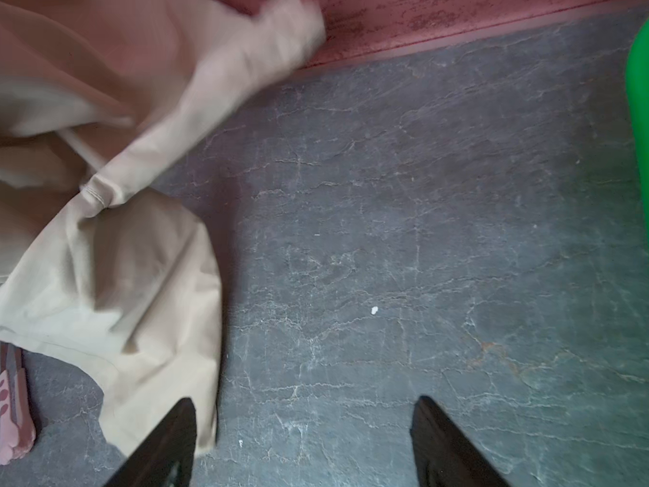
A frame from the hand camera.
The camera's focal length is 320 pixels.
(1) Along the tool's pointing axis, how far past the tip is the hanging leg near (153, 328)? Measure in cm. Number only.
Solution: 19.0
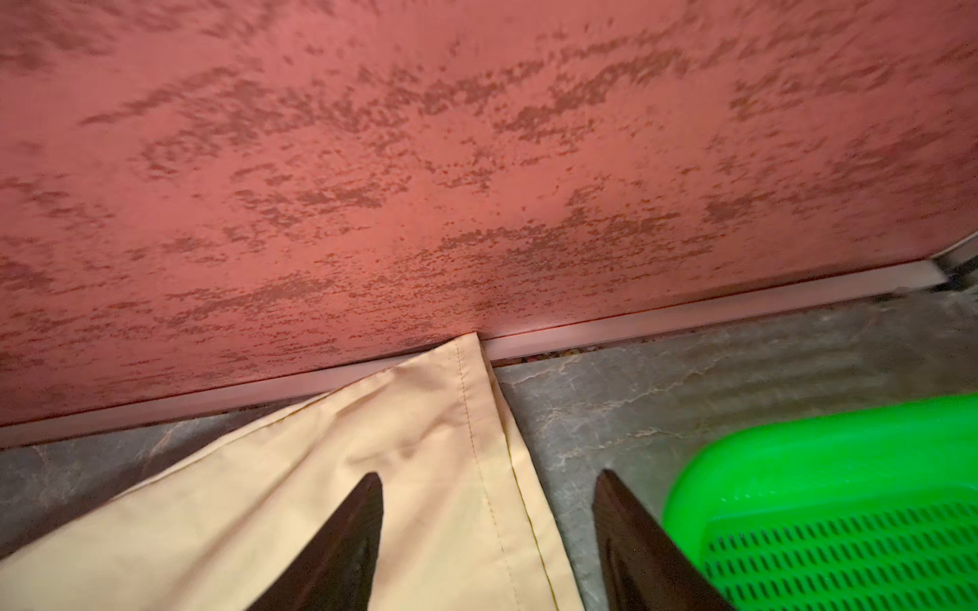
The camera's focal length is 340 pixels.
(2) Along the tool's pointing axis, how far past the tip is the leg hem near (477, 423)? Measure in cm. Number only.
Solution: 13.8
